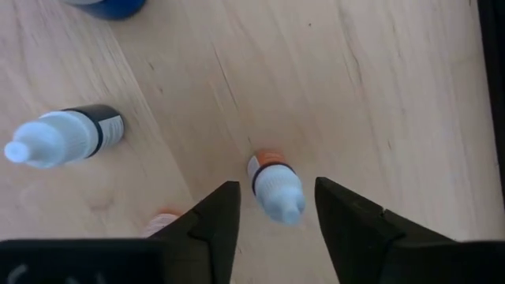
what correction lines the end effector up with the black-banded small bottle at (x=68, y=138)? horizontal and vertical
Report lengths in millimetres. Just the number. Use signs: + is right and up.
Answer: -66, 30
